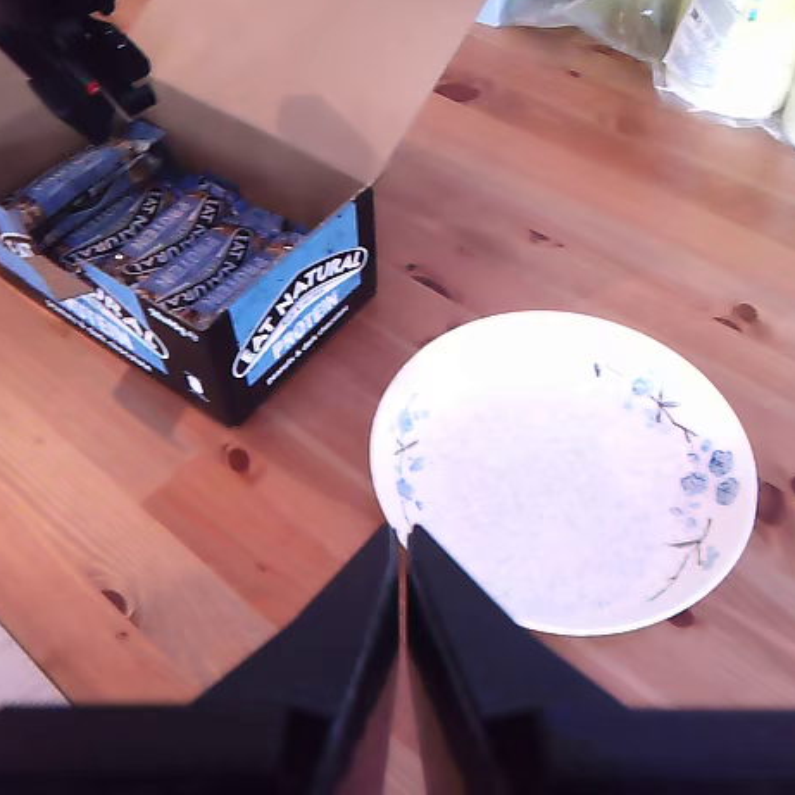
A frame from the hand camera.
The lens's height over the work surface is 0.38 m.
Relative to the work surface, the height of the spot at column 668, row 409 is 0.02 m.
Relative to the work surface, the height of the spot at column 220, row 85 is 0.10 m.
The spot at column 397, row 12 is 0.15 m above the work surface.
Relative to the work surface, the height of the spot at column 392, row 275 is 0.00 m.
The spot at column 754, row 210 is 0.00 m above the work surface.
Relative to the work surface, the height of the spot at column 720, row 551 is 0.03 m.
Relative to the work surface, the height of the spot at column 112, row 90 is 0.16 m.
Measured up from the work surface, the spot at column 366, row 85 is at 0.12 m.
